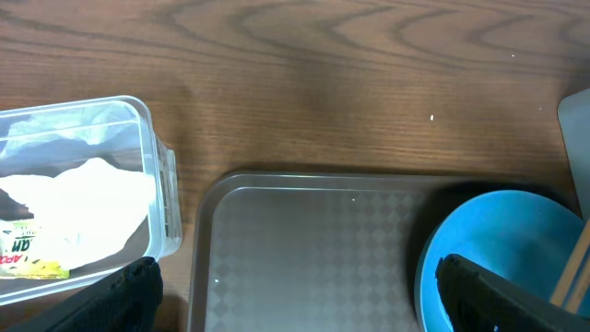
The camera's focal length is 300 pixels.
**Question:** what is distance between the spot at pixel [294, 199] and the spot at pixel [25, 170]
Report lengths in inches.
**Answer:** 10.6 inches

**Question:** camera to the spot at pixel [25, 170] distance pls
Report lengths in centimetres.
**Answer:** 29.2 centimetres

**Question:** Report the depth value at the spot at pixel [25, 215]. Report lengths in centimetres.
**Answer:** 28.0 centimetres

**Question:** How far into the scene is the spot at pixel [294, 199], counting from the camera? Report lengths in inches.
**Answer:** 12.4 inches

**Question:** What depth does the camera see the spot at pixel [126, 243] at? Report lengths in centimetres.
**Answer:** 28.6 centimetres

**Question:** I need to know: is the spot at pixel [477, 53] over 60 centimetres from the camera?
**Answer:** no

